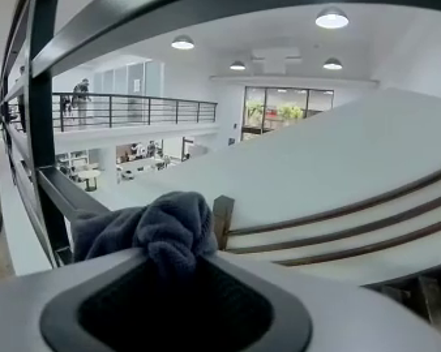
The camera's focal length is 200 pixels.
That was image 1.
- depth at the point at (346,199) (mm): 1313
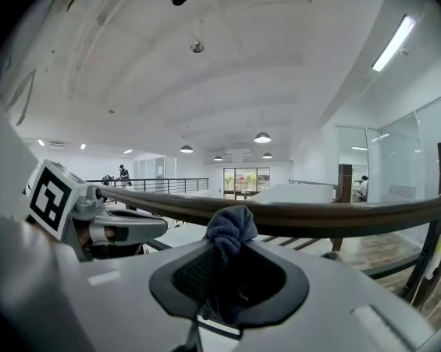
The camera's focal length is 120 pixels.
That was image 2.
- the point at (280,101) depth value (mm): 3043
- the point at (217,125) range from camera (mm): 5001
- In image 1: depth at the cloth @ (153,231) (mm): 95
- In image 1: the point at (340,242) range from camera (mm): 1384
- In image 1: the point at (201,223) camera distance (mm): 105
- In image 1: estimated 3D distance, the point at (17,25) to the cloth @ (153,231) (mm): 633
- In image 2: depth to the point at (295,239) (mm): 1359
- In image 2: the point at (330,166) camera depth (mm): 1871
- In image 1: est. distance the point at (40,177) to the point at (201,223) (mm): 293
